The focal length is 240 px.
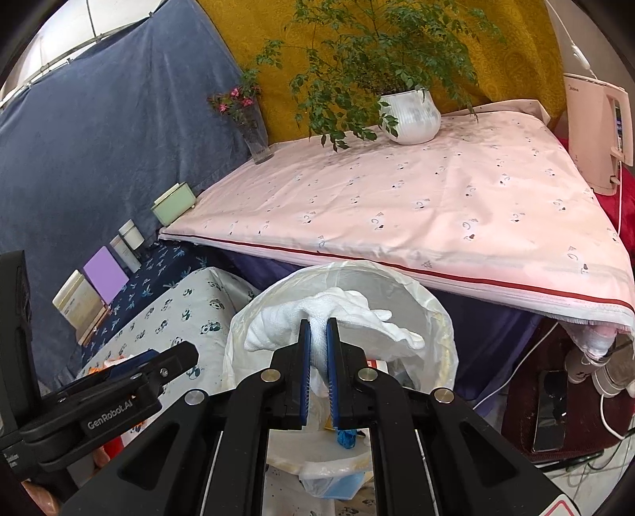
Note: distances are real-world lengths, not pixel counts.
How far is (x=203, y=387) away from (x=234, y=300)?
327 mm

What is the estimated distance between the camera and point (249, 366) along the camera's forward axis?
0.269 meters

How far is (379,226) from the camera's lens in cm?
31.6

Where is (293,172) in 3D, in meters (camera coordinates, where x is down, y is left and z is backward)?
(-0.278, 0.074, -0.680)

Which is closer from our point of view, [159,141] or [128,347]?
[128,347]

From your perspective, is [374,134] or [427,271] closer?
[427,271]

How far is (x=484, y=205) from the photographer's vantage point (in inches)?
10.44

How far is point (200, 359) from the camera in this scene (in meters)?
0.301

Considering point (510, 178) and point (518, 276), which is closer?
point (518, 276)

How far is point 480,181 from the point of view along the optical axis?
308 mm

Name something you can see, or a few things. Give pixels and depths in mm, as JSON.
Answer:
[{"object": "crumpled white paper towel", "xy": [337, 314], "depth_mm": 128}]

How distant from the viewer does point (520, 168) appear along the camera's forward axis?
0.963 ft

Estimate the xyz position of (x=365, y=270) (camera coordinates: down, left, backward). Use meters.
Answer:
(0.004, -0.056, -0.297)

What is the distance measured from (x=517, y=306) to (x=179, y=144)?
1289mm

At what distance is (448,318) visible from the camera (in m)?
0.197

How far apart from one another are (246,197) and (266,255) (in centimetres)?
34.7

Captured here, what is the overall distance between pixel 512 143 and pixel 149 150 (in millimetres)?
1311

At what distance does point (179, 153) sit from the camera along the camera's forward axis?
3.077 ft
